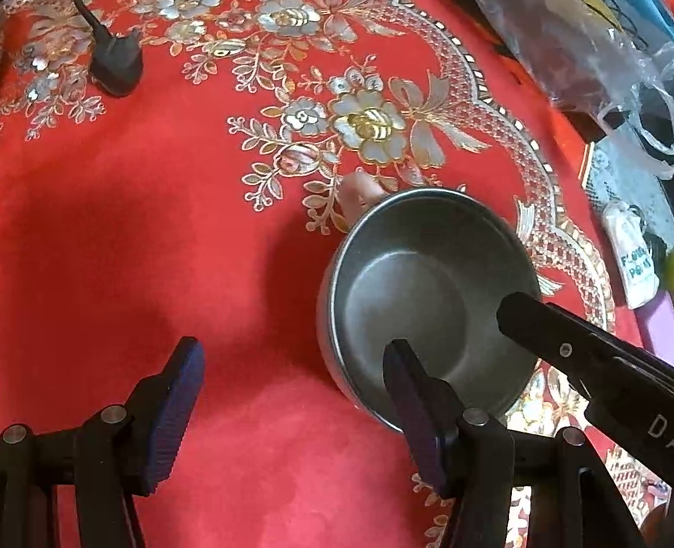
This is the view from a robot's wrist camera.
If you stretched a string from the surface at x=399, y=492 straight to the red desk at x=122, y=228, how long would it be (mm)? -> About 192mm.
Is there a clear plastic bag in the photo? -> Yes, there is a clear plastic bag in the top right corner.
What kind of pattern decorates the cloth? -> Gold and silver flowers and leaves
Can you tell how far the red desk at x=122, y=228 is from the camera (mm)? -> About 151mm.
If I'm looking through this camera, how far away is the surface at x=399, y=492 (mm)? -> About 157mm.
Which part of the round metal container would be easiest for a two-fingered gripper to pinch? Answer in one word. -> Rim
